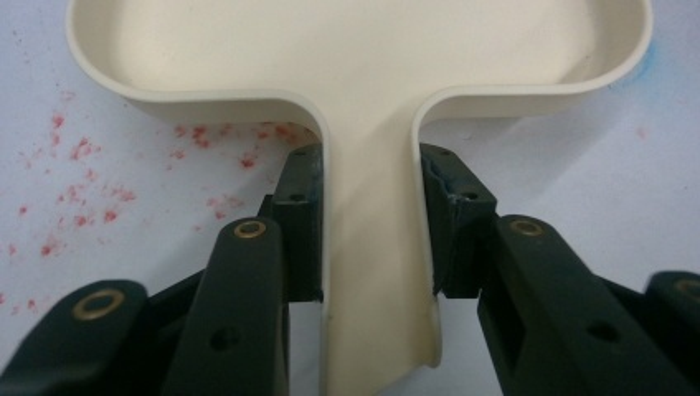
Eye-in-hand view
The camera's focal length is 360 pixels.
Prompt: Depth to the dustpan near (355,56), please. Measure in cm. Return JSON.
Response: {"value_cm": 11.7}

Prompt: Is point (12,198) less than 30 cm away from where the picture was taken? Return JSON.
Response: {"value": true}

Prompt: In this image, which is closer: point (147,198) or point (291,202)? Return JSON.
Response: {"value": "point (291,202)"}

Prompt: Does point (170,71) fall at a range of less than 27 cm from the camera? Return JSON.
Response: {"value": true}

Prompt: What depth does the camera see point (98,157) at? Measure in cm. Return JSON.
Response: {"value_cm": 13.2}

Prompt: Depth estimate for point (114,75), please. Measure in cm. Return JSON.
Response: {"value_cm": 10.5}

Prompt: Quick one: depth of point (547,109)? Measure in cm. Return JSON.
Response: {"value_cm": 10.6}

